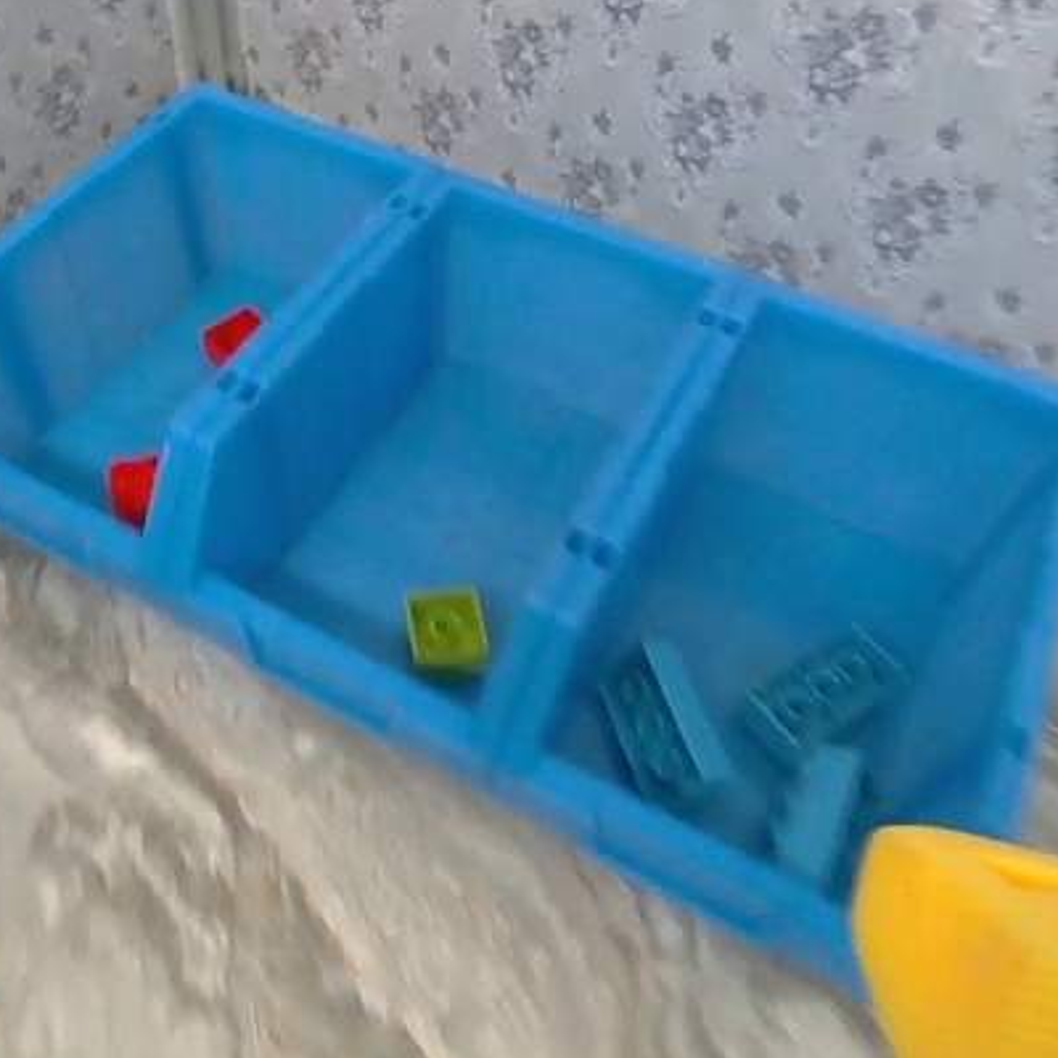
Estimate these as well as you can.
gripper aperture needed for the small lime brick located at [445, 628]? 1.4 inches.
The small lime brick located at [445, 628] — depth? 17.7 inches.
